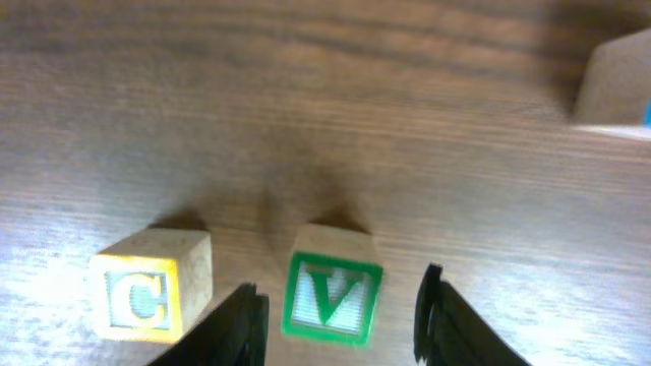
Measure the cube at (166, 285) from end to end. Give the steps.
Physical size ≈ 4.1 cm
Opposite edges: (93, 285), (212, 285)
Size in the image = 212 - 93 = 119 px
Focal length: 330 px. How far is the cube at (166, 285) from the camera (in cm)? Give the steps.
Distance = focal length * physical size / size in the image = 330 * 4.1 / 119 = 11.4 cm
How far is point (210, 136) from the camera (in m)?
0.129
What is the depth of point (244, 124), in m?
0.128
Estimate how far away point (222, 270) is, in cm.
13.8
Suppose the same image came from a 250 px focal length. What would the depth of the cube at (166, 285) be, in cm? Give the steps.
Distance = focal length * physical size / size in the image = 250 * 4.1 / 119 = 8.6 cm
